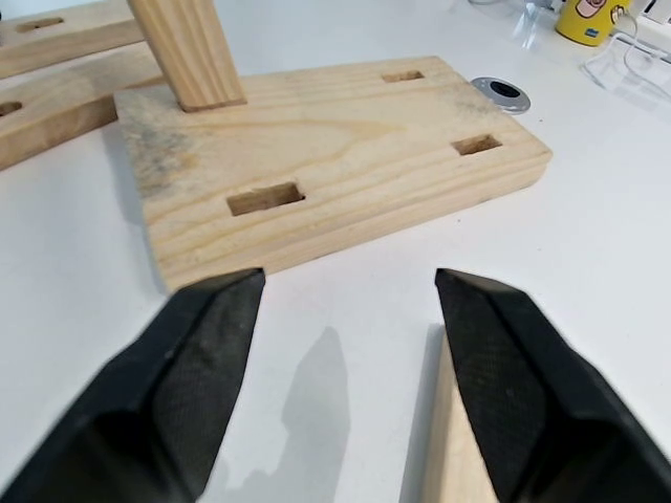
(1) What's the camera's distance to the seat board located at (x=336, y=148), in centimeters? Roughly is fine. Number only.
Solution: 18
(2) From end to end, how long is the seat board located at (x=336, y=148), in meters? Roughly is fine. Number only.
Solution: 0.24
